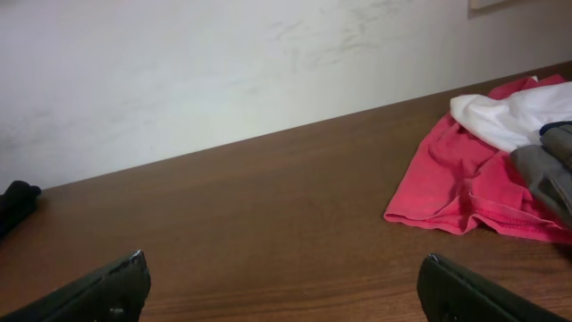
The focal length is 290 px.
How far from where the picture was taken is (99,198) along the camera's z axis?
23.20 inches

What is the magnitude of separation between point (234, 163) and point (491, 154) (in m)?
0.410

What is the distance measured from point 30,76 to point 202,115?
0.349 m

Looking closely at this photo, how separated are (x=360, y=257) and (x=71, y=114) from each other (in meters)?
0.658

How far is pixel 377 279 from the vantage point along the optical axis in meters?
0.272

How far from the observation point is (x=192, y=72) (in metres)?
0.579

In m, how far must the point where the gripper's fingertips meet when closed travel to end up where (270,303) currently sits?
0.215

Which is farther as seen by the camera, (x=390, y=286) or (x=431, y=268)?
(x=390, y=286)

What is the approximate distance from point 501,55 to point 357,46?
0.272 m

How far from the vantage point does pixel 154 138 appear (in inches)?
25.55

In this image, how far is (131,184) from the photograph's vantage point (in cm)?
60.3

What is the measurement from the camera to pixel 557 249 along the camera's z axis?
0.820ft

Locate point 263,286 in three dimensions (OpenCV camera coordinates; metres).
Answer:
(-0.021, 0.132, 0.301)

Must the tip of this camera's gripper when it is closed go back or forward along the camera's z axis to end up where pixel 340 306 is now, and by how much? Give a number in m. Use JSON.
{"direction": "forward", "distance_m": 0.166}

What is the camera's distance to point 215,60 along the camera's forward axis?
22.30 inches

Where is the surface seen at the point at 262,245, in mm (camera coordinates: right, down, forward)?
(-26, 104, 353)

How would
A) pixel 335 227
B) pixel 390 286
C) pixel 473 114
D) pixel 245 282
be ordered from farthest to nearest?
pixel 473 114, pixel 335 227, pixel 245 282, pixel 390 286

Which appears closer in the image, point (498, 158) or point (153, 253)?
point (498, 158)

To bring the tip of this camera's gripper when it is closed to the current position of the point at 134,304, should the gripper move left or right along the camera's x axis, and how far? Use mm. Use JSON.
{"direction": "left", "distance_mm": 44}

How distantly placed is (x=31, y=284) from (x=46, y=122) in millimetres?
381

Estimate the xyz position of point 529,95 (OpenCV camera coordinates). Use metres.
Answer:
(0.339, -0.089, 0.395)

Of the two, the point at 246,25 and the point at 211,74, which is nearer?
the point at 246,25

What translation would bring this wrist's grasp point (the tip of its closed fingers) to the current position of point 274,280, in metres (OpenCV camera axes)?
(-0.009, 0.092, 0.210)

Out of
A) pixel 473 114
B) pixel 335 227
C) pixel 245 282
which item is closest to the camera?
pixel 245 282

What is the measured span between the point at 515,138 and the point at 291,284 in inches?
13.39

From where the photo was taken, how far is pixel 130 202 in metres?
0.537

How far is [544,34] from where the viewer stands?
52.2cm
